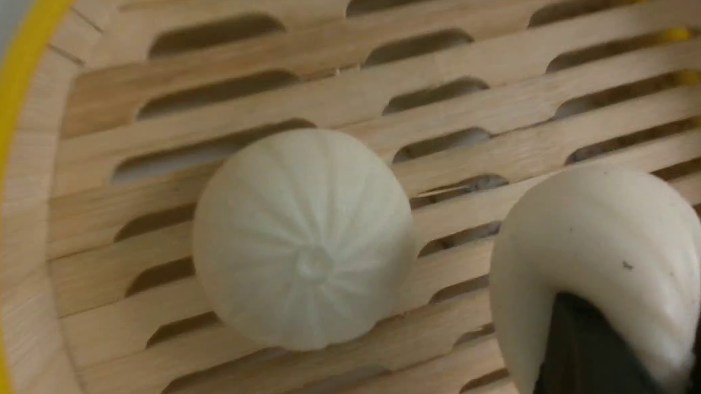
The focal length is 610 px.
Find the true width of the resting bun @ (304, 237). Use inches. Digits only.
2.0
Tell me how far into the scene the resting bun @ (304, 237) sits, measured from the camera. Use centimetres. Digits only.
12.5
